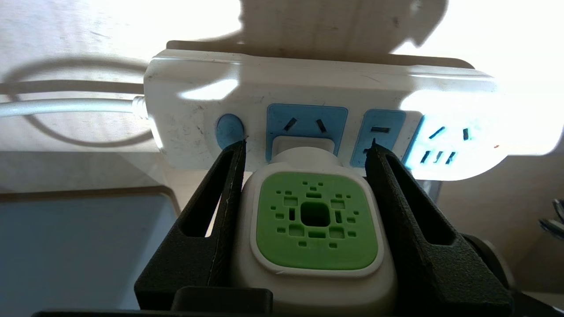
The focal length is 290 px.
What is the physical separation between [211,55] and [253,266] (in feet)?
0.377

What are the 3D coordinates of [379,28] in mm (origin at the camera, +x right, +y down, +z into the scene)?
(51, -71, 151)

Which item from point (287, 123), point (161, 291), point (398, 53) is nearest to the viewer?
point (161, 291)

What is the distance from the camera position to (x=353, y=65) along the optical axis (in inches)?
5.79

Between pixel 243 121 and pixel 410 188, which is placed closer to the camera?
pixel 410 188

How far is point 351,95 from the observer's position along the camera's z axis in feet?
0.416

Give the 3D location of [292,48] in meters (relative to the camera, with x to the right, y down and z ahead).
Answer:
(0.005, -0.062, 0.155)

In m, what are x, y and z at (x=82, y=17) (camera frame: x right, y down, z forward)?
(-0.099, -0.071, 0.139)

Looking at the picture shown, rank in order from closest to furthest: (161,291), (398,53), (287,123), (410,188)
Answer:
(161,291) → (410,188) → (287,123) → (398,53)

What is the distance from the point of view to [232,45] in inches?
6.00

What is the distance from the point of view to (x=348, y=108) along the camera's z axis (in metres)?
0.128

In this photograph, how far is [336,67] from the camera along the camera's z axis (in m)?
0.140

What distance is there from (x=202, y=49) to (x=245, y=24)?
0.087 feet

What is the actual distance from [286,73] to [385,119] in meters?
0.050

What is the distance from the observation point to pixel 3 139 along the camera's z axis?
0.177m

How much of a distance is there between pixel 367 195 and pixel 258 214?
34 mm

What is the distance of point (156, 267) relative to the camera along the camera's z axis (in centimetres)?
6.3

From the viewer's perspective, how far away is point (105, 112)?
0.172m

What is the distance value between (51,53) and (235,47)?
9.8cm

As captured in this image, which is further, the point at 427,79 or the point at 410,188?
the point at 427,79

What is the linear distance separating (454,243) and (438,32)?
130mm

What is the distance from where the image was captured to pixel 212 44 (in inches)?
5.98

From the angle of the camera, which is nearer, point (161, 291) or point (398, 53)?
point (161, 291)
